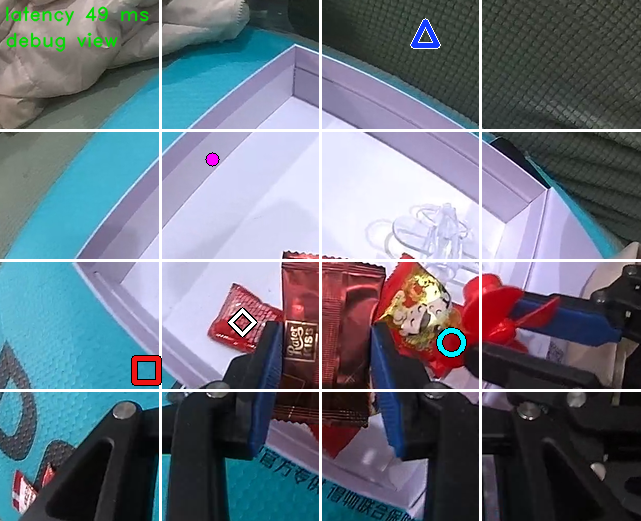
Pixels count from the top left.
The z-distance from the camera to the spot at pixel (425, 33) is 9.5 in.
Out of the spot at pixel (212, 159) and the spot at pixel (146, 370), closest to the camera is the spot at pixel (146, 370).
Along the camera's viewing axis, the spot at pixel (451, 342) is 4.2 in out.
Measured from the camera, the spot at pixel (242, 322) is 7.3 in away.
